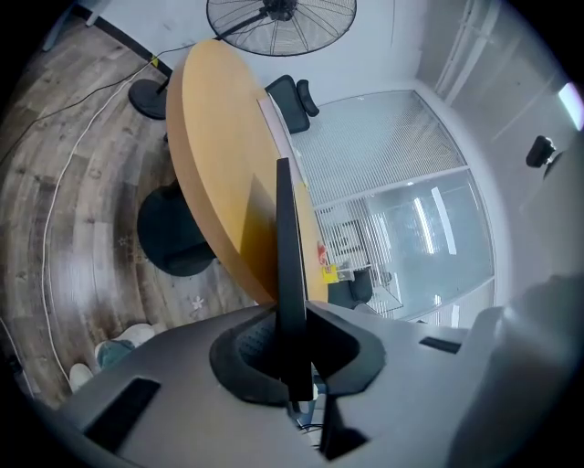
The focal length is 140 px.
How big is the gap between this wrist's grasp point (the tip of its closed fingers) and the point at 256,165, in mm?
176

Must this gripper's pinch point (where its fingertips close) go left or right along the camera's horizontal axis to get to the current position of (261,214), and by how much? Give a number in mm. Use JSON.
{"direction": "left", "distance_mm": 45}

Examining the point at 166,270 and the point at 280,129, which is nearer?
the point at 280,129

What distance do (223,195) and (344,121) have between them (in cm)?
151.0

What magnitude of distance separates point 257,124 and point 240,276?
28.5 centimetres

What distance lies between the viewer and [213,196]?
8.9 centimetres

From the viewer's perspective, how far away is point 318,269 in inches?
18.34

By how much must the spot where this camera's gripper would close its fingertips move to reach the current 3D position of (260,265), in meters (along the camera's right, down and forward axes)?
(-0.039, -0.023, 0.018)

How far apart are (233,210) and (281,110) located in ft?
4.290

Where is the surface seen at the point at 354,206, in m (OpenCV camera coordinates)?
(0.480, -0.213, 1.010)

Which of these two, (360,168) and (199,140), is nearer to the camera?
(199,140)

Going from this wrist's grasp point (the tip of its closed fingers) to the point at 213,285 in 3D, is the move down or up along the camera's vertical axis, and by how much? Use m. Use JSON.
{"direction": "down", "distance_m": 0.297}

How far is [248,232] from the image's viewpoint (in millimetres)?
124

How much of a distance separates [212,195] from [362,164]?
1.224m

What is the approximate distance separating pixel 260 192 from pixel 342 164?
1104mm

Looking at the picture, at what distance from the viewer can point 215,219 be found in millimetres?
92

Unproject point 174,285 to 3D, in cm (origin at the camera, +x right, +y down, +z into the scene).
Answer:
(-63.4, 28.1, 57.8)

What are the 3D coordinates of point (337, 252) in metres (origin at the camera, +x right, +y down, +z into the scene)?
(0.342, 0.150, 1.027)

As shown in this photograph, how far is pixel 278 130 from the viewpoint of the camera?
1.057 feet

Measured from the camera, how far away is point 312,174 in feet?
3.608

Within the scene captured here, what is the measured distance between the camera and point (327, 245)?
1.053 m

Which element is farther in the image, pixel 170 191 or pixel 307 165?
pixel 307 165

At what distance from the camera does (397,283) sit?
875 millimetres

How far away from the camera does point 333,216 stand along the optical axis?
105.1cm

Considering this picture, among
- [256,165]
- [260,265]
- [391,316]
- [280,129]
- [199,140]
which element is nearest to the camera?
[199,140]

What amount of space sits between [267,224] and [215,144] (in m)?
0.102

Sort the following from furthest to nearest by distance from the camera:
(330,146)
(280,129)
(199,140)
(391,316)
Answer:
(330,146) → (391,316) → (280,129) → (199,140)
